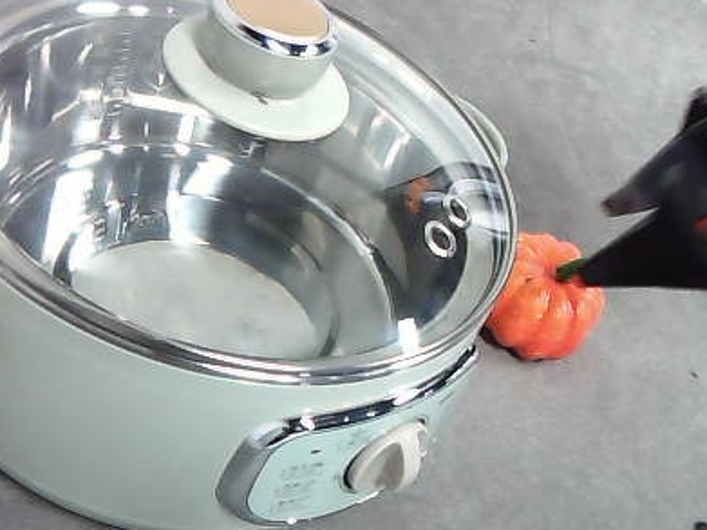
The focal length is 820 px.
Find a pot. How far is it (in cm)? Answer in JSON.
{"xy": [165, 261], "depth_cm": 44.8}
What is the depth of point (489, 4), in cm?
80.2
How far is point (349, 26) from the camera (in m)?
0.40
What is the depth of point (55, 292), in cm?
25.7
